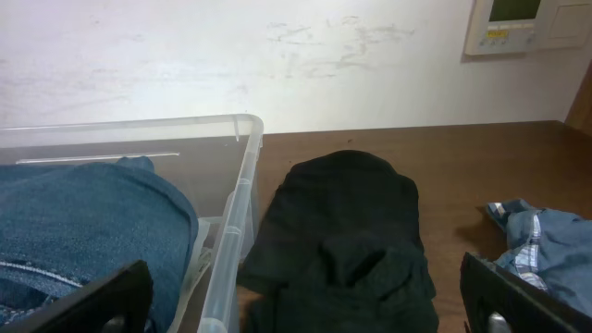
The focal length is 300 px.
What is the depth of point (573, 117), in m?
0.620
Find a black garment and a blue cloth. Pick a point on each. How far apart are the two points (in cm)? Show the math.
Black garment: at (336, 265), depth ≈ 25.3 cm
Blue cloth: at (548, 257), depth ≈ 27.5 cm
Offset across the image ≈ 19.9 cm
Depth offset = 27.5 - 25.3 = 2.2 cm
Distance = sqrt(offset across the image^2 + depth offset^2) = sqrt(19.9^2 + 2.2^2) = 20.0 cm
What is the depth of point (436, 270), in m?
0.305
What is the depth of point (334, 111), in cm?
61.7
